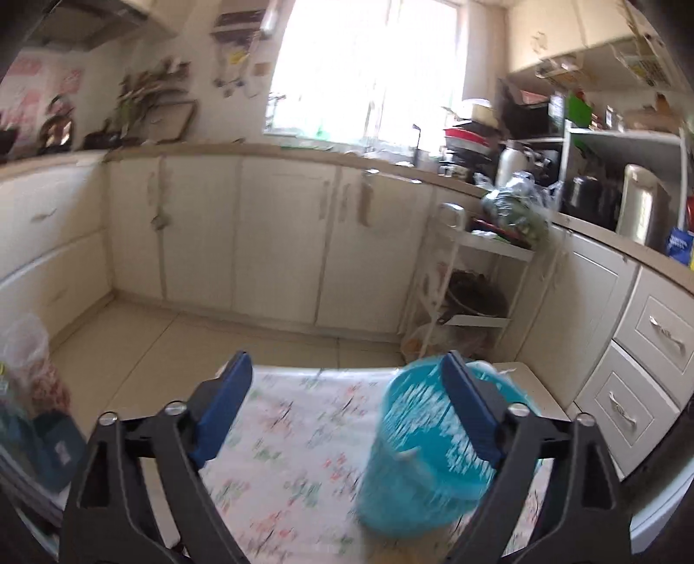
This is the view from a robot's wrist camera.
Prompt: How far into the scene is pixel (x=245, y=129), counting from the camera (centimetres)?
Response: Approximately 127.2 cm.

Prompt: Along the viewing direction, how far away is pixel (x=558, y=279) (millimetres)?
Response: Approximately 683 mm.

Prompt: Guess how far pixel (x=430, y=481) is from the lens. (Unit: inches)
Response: Approximately 4.2 in.

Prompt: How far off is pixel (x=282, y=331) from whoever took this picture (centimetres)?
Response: Approximately 117.9 cm.

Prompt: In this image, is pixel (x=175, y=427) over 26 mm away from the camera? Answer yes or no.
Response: Yes.

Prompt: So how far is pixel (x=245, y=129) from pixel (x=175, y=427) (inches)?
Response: Approximately 63.2 in.

